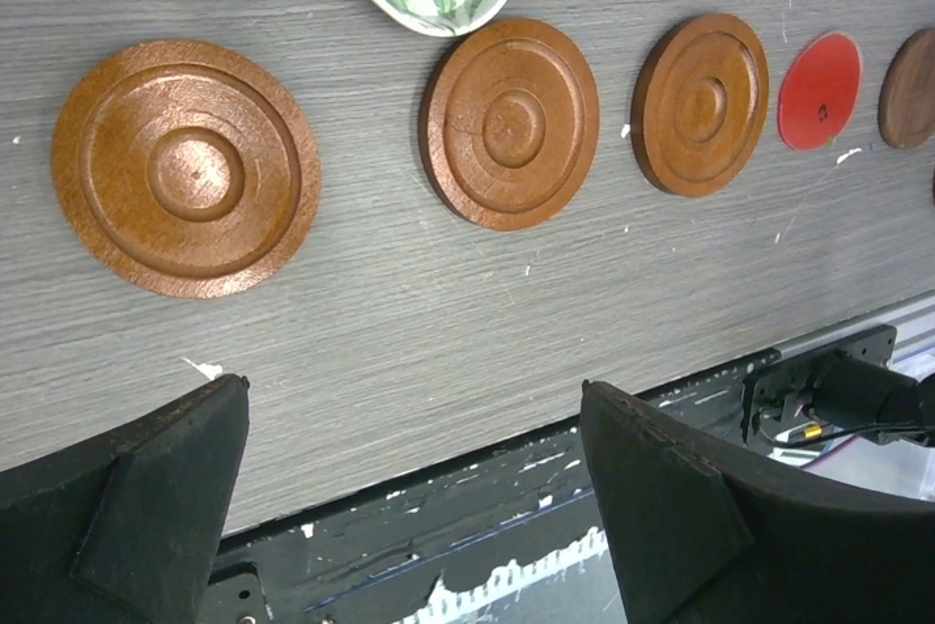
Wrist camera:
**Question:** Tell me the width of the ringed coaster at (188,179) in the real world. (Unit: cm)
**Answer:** 10.8 centimetres.

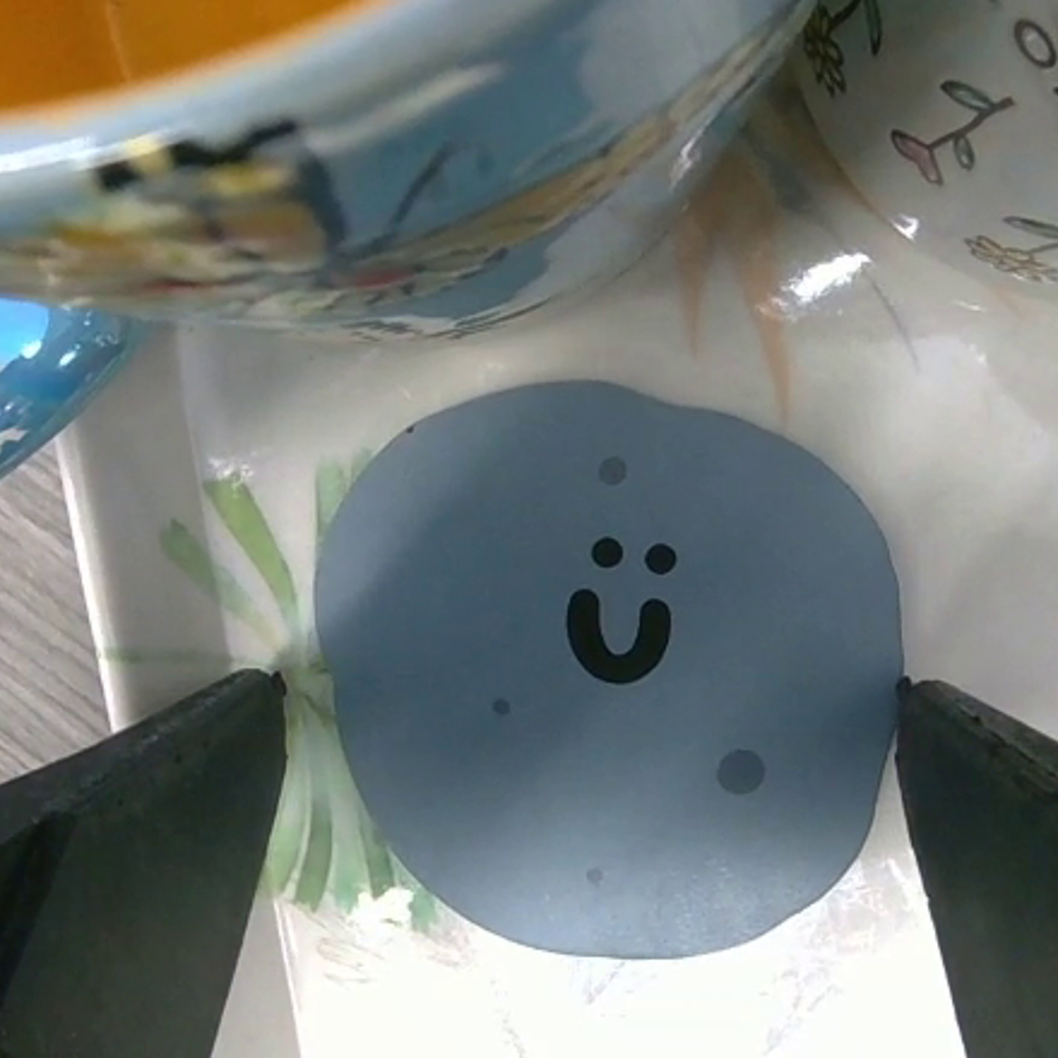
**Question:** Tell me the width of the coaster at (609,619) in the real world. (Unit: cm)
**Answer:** 8.3 centimetres.

